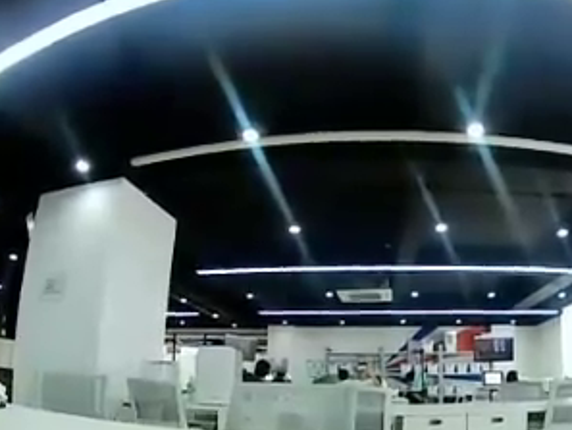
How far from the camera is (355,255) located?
540.6cm

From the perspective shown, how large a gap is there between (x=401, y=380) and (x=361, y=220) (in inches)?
86.32

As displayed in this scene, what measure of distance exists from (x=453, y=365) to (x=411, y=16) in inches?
172.27

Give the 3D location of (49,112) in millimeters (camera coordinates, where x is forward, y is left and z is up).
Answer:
(2960, 1992, 981)

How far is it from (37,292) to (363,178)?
313.1cm

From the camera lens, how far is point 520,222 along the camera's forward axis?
4.179 metres

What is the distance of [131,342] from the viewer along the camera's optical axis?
3.111 metres

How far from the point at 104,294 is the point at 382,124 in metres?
2.526

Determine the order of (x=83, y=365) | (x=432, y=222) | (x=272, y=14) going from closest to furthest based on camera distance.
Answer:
(x=272, y=14)
(x=83, y=365)
(x=432, y=222)

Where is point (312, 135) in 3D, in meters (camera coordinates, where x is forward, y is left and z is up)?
(2.963, -0.186, 0.589)

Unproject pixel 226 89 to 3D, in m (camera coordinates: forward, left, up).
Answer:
(2.948, 0.457, 0.959)

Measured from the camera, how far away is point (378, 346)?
504.7cm

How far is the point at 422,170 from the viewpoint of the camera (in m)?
3.623

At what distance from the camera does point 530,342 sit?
4.724 metres

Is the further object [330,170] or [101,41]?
[330,170]

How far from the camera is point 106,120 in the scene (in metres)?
3.161

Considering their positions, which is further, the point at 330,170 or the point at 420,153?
the point at 330,170

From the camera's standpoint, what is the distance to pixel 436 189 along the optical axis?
12.751 ft

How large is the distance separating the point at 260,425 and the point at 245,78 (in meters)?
2.370

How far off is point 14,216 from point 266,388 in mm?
4593

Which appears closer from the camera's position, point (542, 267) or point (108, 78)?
point (108, 78)

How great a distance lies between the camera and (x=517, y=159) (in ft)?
10.565

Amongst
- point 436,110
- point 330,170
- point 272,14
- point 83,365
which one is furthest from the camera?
point 330,170
